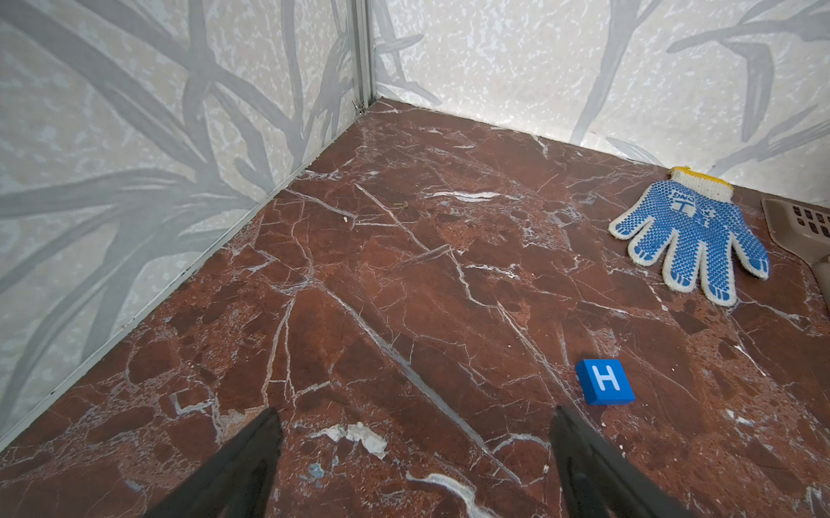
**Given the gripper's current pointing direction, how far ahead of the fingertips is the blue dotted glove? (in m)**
0.277

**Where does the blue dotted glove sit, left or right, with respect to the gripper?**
right

